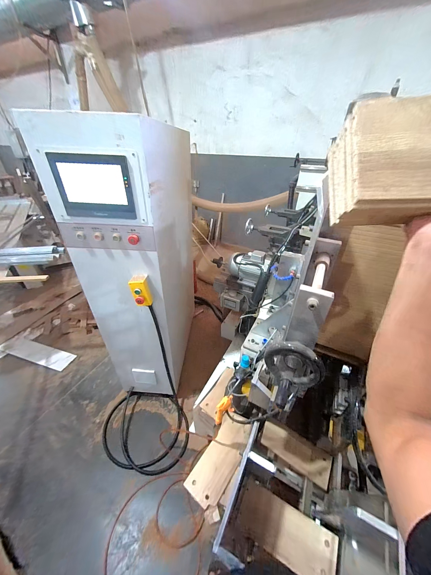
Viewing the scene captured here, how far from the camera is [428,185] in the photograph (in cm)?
23.7

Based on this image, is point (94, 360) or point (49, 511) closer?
point (49, 511)

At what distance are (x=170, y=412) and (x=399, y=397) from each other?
1.539m

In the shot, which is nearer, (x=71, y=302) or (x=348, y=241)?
(x=348, y=241)

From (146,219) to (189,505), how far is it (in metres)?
1.426

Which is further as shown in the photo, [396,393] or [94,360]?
[94,360]

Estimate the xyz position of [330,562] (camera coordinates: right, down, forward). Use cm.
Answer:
(34.1, 81.8, 61.4)

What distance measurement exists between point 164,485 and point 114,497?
9.99 inches

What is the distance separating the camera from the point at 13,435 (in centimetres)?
127.5

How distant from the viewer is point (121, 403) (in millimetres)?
1491

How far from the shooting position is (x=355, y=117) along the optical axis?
0.264 metres

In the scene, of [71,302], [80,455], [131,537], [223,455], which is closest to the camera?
[223,455]

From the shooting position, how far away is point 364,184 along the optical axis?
0.823 ft

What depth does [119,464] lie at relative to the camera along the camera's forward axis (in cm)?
117.3

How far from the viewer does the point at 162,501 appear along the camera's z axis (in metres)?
1.085

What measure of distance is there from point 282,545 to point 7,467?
5.000 ft

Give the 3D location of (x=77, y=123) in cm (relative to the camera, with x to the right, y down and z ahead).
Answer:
(-43.5, -51.6, 65.0)

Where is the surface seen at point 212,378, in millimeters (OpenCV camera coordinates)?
(-19, 572, 1293)

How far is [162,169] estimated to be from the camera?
2.825 feet

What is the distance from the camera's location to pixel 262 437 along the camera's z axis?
963mm

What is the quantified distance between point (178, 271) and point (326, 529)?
1282 millimetres

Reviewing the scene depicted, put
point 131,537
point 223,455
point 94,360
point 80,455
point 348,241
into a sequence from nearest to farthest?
point 348,241
point 223,455
point 131,537
point 80,455
point 94,360

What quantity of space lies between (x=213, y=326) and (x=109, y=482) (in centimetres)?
121.2
